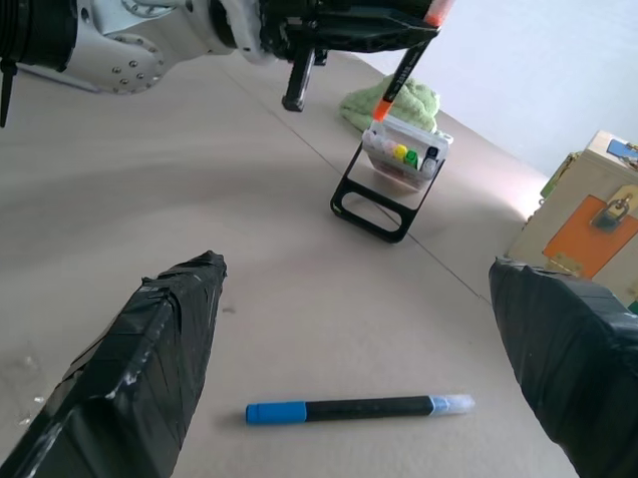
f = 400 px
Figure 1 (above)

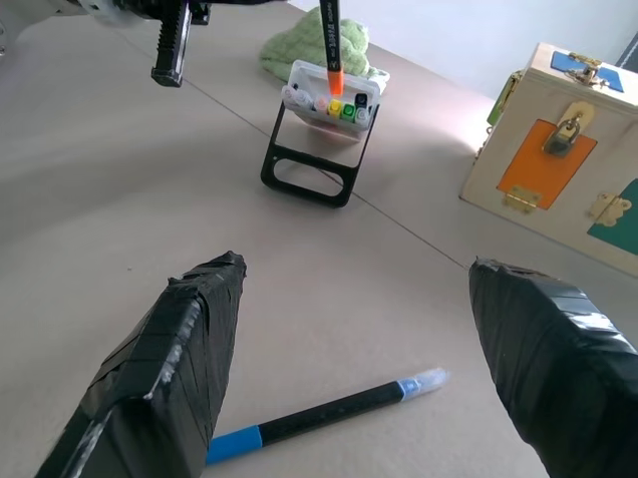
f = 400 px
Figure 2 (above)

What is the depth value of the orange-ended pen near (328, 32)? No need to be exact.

approximately 24 cm

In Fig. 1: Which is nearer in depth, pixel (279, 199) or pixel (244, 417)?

pixel (244, 417)

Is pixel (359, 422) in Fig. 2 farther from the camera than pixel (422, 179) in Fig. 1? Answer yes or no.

no

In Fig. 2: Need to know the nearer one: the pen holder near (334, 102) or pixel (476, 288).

pixel (476, 288)

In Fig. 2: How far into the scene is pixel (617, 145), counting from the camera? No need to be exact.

approximately 31 cm

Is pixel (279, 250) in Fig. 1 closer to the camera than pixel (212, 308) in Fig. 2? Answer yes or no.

no

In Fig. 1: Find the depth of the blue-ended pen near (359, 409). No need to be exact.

approximately 23 cm

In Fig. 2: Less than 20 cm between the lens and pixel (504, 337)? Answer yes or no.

yes

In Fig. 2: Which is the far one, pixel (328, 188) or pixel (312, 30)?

pixel (312, 30)

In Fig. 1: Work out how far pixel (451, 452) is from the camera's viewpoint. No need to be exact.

approximately 23 cm

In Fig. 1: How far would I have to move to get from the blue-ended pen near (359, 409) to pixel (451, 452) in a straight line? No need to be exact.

approximately 6 cm

